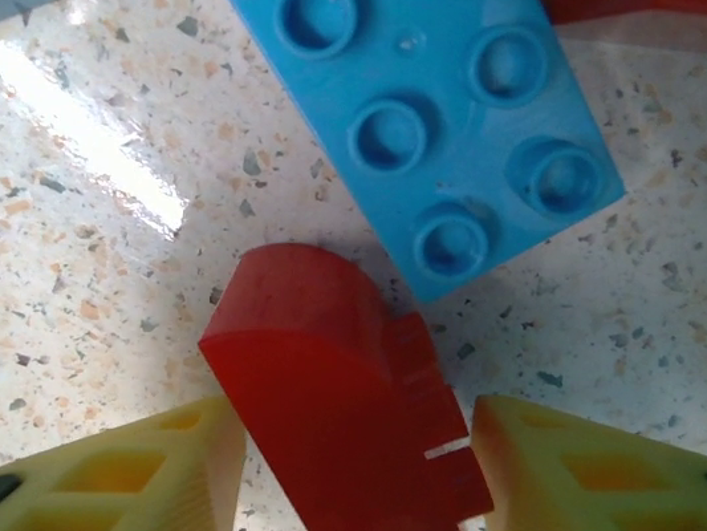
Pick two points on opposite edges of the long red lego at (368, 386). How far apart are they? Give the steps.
Real span ≈ 3.0 cm
Edges: (261, 449), (433, 349)
Span in the image = √((433 - 261)² + (449 - 349)²) = 199 px
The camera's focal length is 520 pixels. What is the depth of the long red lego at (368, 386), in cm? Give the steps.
Distance = focal length · real span / span in the image = 520 · 3.0 / 199 = 7.8 cm
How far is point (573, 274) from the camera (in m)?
0.092
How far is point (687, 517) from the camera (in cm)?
5.7
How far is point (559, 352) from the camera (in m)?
0.097
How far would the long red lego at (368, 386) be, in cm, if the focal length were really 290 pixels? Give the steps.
Distance = focal length · real span / span in the image = 290 · 3.0 / 199 = 4.4 cm
